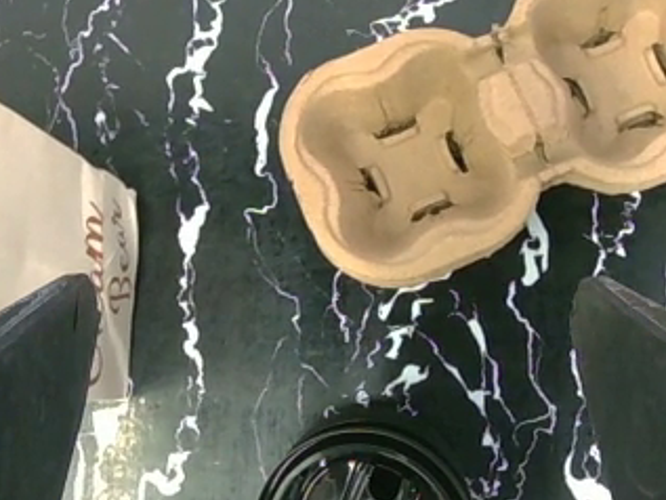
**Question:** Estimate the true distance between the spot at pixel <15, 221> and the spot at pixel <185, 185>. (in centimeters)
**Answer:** 13.2 cm.

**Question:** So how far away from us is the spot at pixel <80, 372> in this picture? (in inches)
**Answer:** 5.6 in.

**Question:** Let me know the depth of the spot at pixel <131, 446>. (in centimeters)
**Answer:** 43.0 cm.

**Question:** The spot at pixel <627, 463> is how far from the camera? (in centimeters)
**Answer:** 12.5 cm.

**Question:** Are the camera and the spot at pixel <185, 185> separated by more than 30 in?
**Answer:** No.

